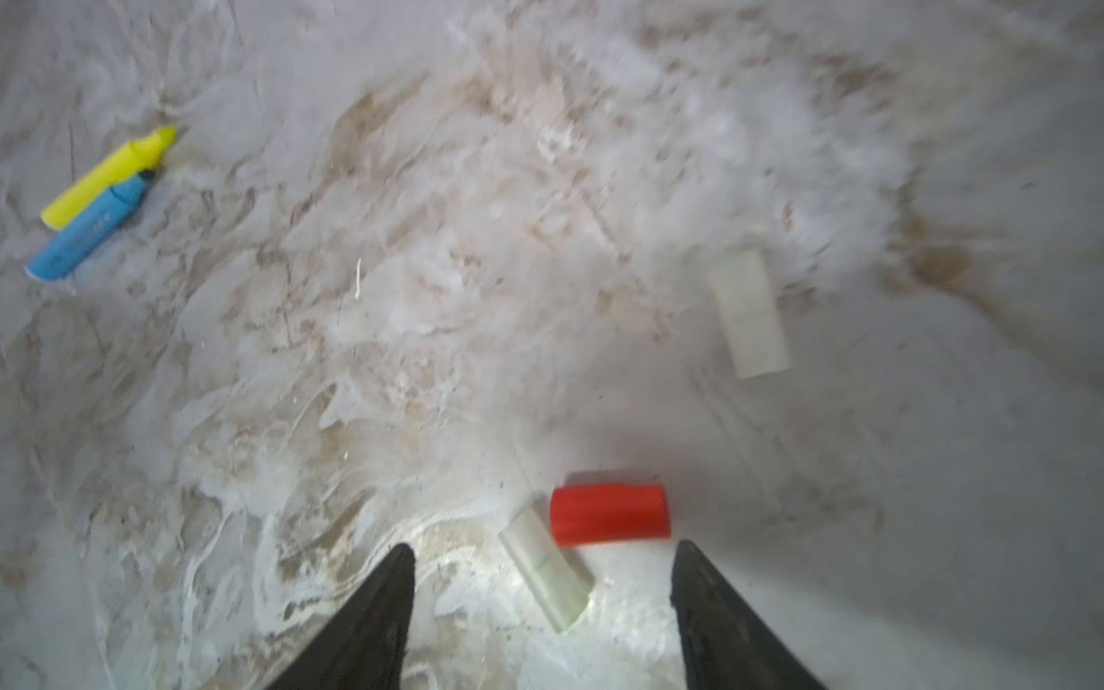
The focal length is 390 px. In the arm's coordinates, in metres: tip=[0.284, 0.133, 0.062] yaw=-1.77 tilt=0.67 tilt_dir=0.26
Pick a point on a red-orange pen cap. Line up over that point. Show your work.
Red-orange pen cap: at (610, 513)
Going straight down, the gripper lands at: (582, 520)
Gap right in the image ≈ 0.010 m
Gap up in the image ≈ 0.003 m
Image right, in the arm's axes = (cos(yaw), sin(yaw)) = (cos(-1.77), sin(-1.77)) = (-0.198, -0.980)
Image up, in the arm's axes = (-sin(yaw), cos(yaw)) = (0.980, -0.198)
Move = gap right × image right + gap up × image up = 0.010 × (-0.198, -0.980) + 0.003 × (0.980, -0.198) = (0.001, -0.010) m
New position = tip + move = (0.284, 0.133) + (0.001, -0.010) = (0.285, 0.123) m
Length of the move = √(0.001² + (-0.010)²) = 0.010 m
Lined up to begin with (within 0.02 m)? 0.010 < 0.02, so yes
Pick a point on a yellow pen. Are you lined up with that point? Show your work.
Yellow pen: at (110, 176)
Going straight down, the gripper lands at: (582, 520)
Gap right in the image ≈ -0.290 m
Gap up in the image ≈ 0.159 m
Image right, in the arm's axes = (cos(yaw), sin(yaw)) = (cos(-1.77), sin(-1.77)) = (-0.198, -0.980)
Image up, in the arm's axes = (-sin(yaw), cos(yaw)) = (0.980, -0.198)
Move = gap right × image right + gap up × image up = -0.290 × (-0.198, -0.980) + 0.159 × (0.980, -0.198) = (0.213, 0.253) m
New position = tip + move = (0.284, 0.133) + (0.213, 0.253) = (0.497, 0.386) m
Length of the move = √(0.213² + 0.253²) = 0.331 m
Lined up (within 0.02 m)? 0.331 ≥ 0.02, so no
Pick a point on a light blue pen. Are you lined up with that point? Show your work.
Light blue pen: at (90, 231)
Going straight down, the gripper lands at: (582, 520)
Gap right in the image ≈ -0.313 m
Gap up in the image ≈ 0.132 m
Image right, in the arm's axes = (cos(yaw), sin(yaw)) = (cos(-1.77), sin(-1.77)) = (-0.198, -0.980)
Image up, in the arm's axes = (-sin(yaw), cos(yaw)) = (0.980, -0.198)
Move = gap right × image right + gap up × image up = -0.313 × (-0.198, -0.980) + 0.132 × (0.980, -0.198) = (0.191, 0.281) m
New position = tip + move = (0.284, 0.133) + (0.191, 0.281) = (0.475, 0.414) m
Length of the move = √(0.191² + 0.281²) = 0.340 m
Lined up (within 0.02 m)? 0.340 ≥ 0.02, so no
